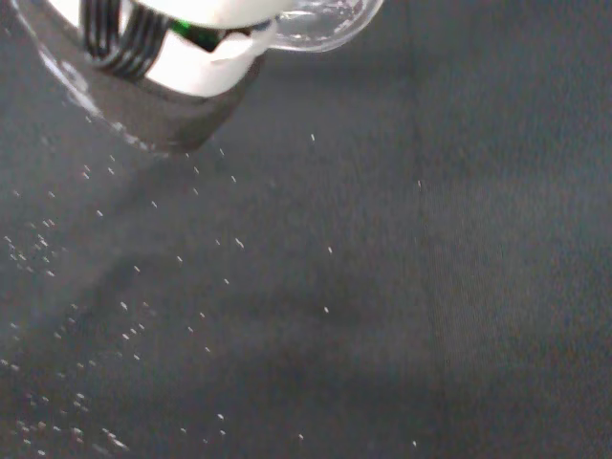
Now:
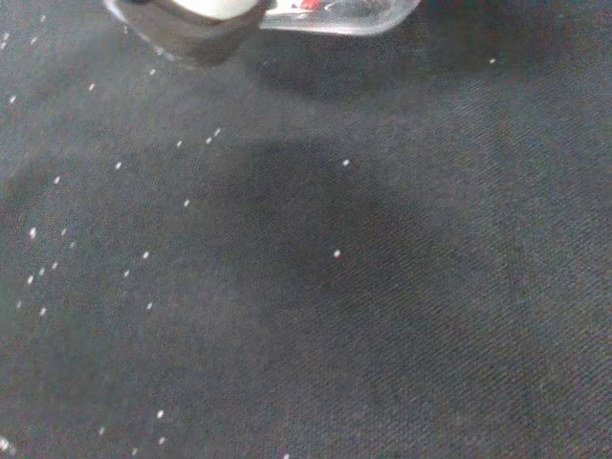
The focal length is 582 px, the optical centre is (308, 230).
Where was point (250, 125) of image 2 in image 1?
[262, 219]
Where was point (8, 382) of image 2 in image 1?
[110, 401]
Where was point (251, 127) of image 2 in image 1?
[264, 221]
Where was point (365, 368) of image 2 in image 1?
[349, 378]
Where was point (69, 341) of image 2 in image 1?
[151, 372]
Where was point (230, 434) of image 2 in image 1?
[265, 424]
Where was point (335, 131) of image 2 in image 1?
[321, 222]
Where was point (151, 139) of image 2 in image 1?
[194, 231]
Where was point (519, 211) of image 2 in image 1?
[442, 273]
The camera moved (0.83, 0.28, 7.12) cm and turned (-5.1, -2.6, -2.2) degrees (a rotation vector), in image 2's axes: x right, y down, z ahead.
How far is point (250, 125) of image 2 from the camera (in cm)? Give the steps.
Same point in image 1: (262, 219)
Lens distortion: small
With the camera's turn undone = (262, 219) rotated by (5.1, 2.6, 2.2) degrees = (290, 166)
Shift in y = 166 - 125 = 41 px
Pixels from centre = 166 - 230 = -64 px
Depth = (focal length * move down - pixels from centre * move ahead) / shift = (582 * 0.28 - (-64) * 7.12) / 41 = (162.96 - (-455.68)) / 41 = 618.64 / 41 = 15.1 cm
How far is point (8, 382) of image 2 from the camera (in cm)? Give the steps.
Same point in image 1: (110, 401)
Lens distortion: small
With the camera's turn undone = (110, 401) rotated by (5.1, 2.6, 2.2) degrees = (138, 337)
Shift in x = 138 - 8 = 130 px
Pixels from centre = 138 - 308 = -170 px
Depth = (focal length * move right - pixels from centre * move ahead) / shift = (582 * 0.83 - (-170) * 7.12) / 130 = (483.06 - (-1210.4)) / 130 = 1693.46 / 130 = 13.0 cm
